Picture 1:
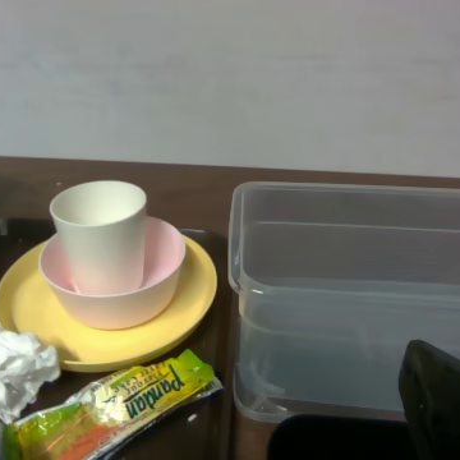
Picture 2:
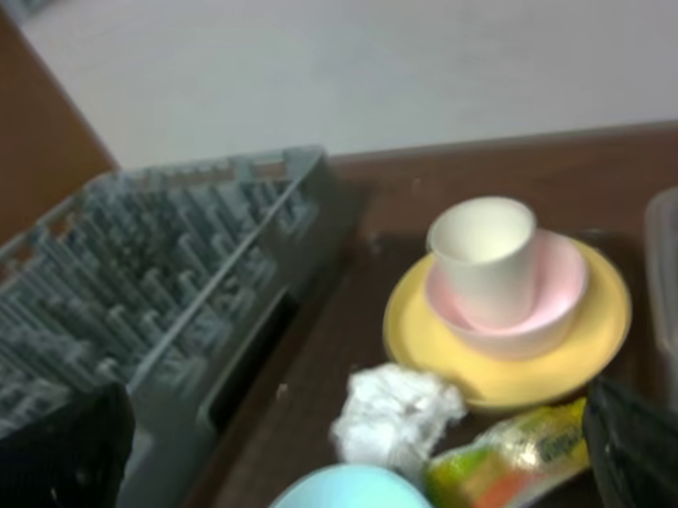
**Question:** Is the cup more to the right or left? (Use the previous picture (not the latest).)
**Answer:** left

